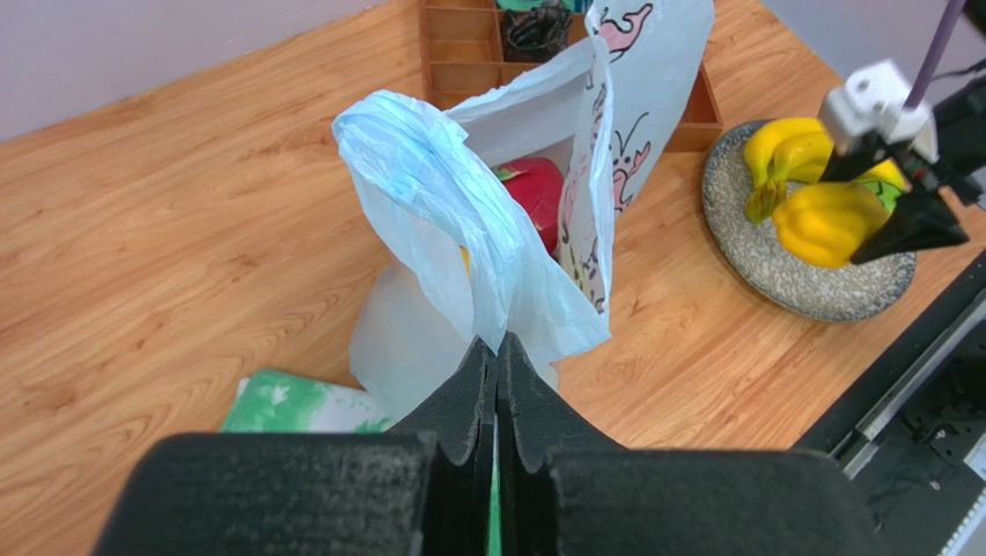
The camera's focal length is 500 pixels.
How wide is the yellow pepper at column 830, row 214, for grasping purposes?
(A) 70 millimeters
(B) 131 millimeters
A
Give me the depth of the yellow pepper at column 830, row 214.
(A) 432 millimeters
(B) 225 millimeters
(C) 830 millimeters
A
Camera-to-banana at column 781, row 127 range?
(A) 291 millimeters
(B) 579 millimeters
B
